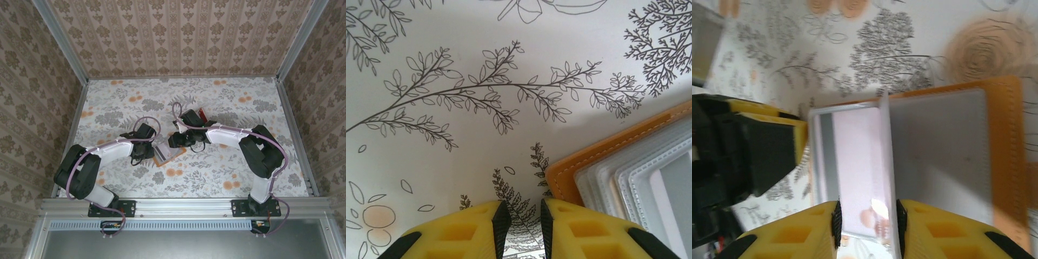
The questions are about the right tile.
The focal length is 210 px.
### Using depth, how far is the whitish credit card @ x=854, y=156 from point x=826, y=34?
10.9 cm.

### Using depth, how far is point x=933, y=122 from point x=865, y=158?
5.0 cm.

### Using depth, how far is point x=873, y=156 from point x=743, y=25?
26.1 cm.

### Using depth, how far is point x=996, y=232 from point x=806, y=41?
19.9 cm.

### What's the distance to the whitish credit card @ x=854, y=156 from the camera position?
14.4 cm.

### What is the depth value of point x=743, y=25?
27.0 cm.

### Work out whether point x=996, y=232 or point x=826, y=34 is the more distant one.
Point x=826, y=34.

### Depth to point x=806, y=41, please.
19.6 cm.

